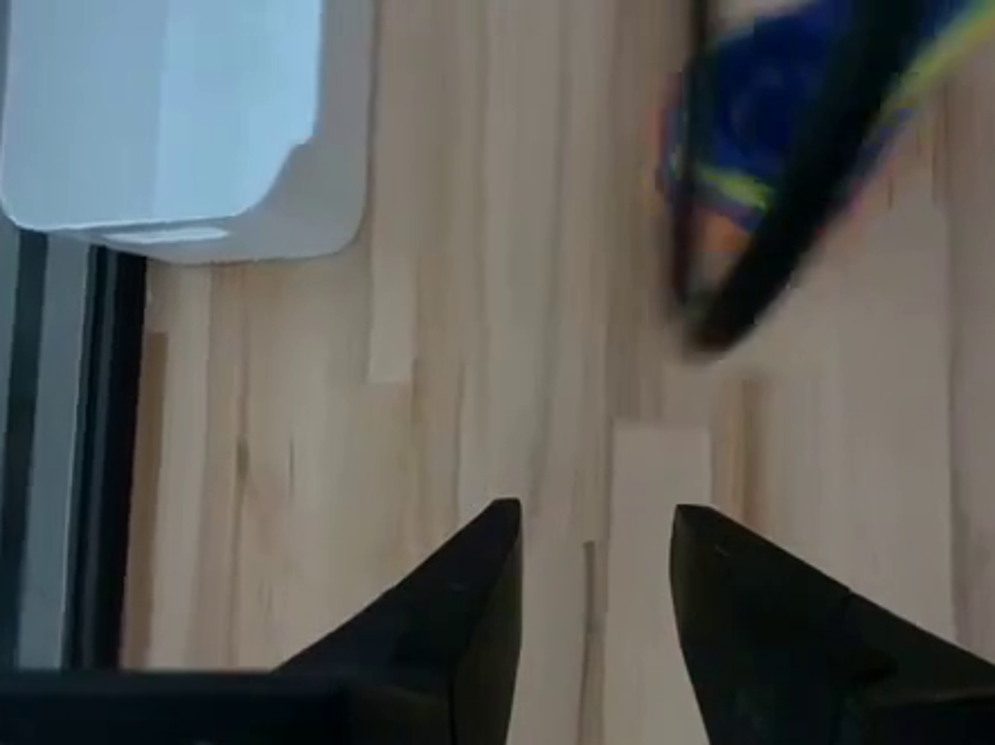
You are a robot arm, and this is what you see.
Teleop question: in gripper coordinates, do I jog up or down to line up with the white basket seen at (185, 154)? Up
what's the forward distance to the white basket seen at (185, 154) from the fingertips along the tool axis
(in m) About 0.305 m
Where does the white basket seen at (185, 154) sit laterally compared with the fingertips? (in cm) 19.8 cm to the left
